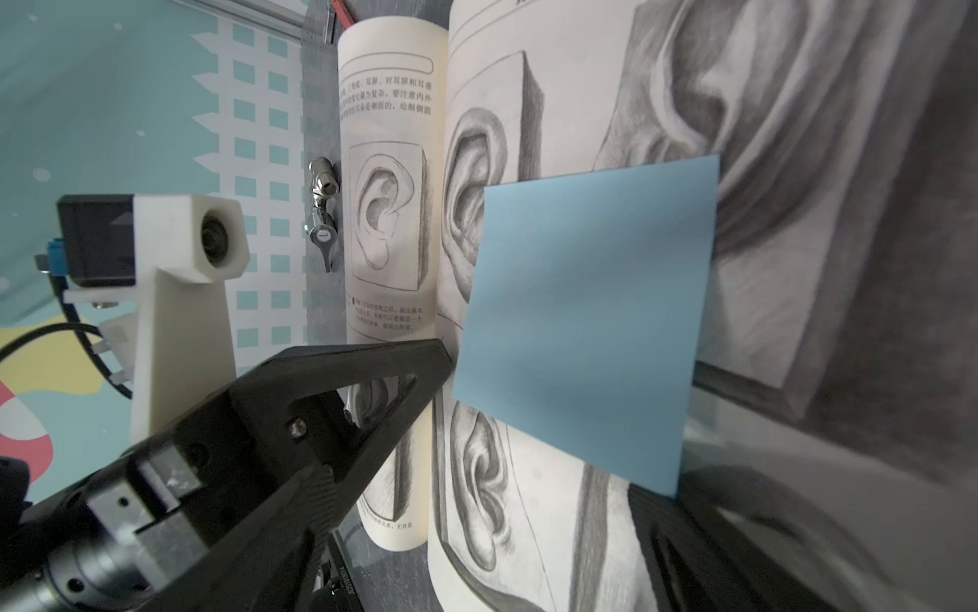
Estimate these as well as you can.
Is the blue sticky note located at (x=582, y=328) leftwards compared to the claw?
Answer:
no
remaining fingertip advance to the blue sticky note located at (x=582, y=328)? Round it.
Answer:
~3 cm
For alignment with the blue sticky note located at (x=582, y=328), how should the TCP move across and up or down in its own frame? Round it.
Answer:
3 cm right / 3 cm up
